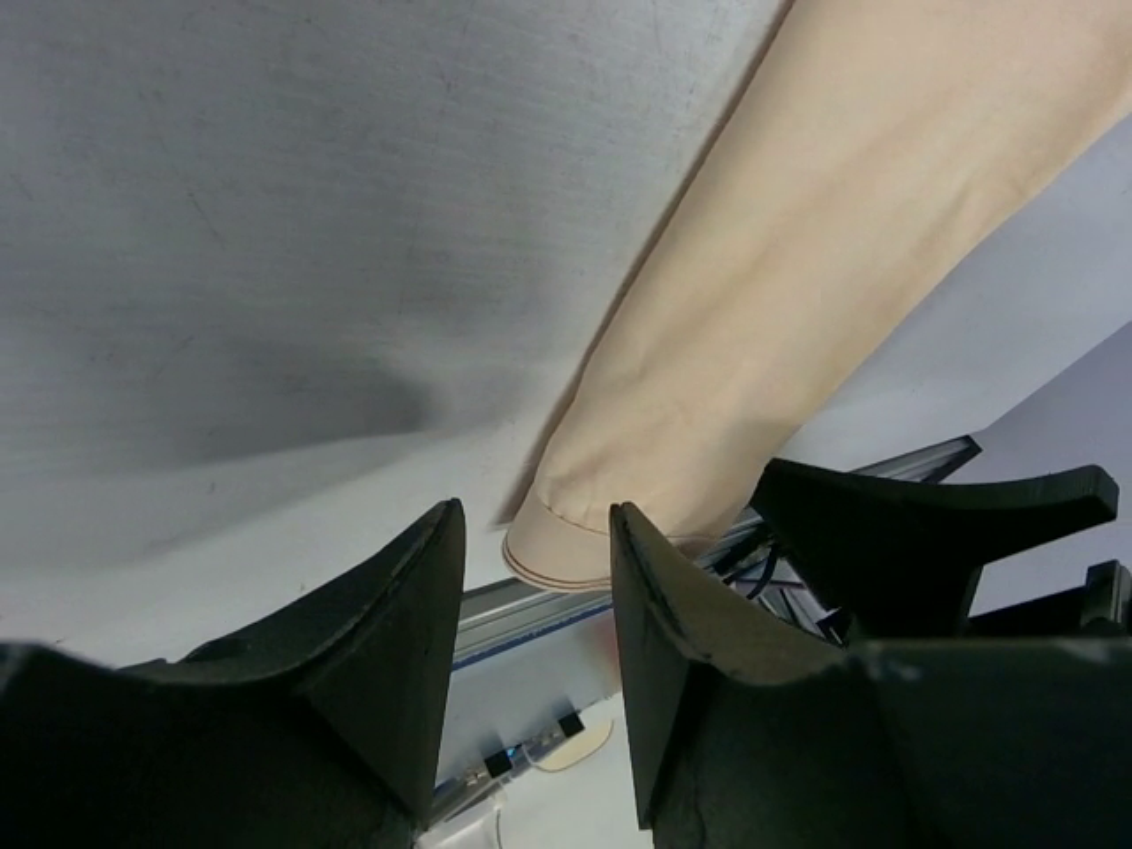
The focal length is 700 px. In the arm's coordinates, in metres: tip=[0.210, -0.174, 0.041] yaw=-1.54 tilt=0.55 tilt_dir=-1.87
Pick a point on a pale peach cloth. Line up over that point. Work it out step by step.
Pale peach cloth: pixel (894, 124)
Where the gripper would land: (476, 405)
Gap right in the image ≈ 0.085 m
Gap up in the image ≈ 0.054 m
Image right, in the arm's axes = (cos(yaw), sin(yaw)) = (cos(-1.54), sin(-1.54)) = (0.031, -1.000)
Image up, in the arm's axes = (-sin(yaw), cos(yaw)) = (1.000, 0.031)
Move = gap right × image right + gap up × image up = 0.085 × (0.031, -1.000) + 0.054 × (1.000, 0.031) = (0.057, -0.083) m
Target = tip + move = (0.210, -0.174) + (0.057, -0.083) = (0.267, -0.257) m
Length of the move = √(0.057² + (-0.083)²) = 0.101 m
Lined up to begin with (within 0.02 m)? 0.101 ≥ 0.02, so no
